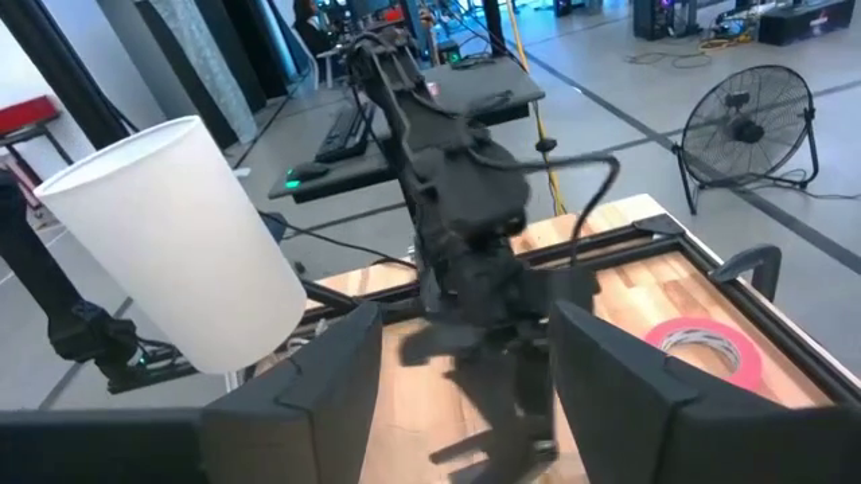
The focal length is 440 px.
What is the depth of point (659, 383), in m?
0.065
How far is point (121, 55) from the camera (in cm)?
442.6
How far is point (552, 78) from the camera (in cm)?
432.4
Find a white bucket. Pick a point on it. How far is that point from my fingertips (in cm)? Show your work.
Where the fingertips would meet: at (468, 319), depth: about 10.9 cm
White bucket: at (168, 242), depth: about 40.2 cm
Forward = object depth - fingertip depth = 40.2 - 10.9 = 29.3 cm
Right of the fingertips: about -24.9 cm
Down from the fingertips: about -2.0 cm
Distance = sqrt(forward^2 + right^2 + down^2) = sqrt(29.3^2 + (-24.9)^2 + (-2.0)^2) = 38.5 cm
